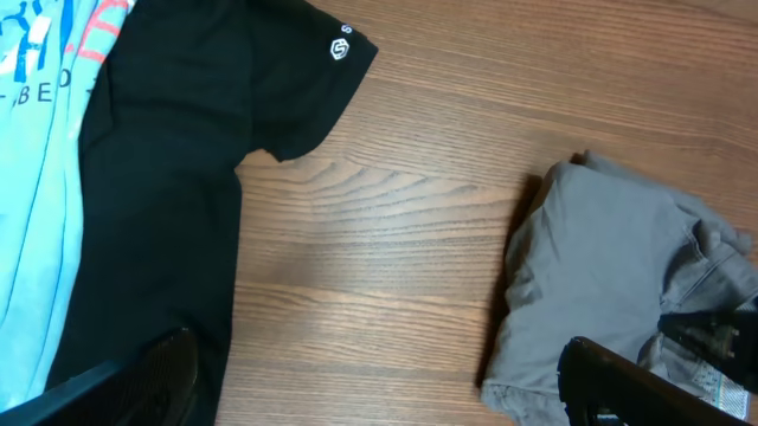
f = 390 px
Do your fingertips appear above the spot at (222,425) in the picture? Yes.
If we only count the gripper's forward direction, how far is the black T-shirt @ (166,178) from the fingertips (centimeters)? Along where the gripper points, the separation between its tips and the black T-shirt @ (166,178) is 22.2 centimeters.
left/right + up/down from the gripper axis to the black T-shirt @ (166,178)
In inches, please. To line the gripper up with the black T-shirt @ (166,178) in its own frame, it should move 6.9 inches to the left and 1.5 inches down.
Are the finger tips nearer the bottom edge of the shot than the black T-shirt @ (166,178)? Yes.
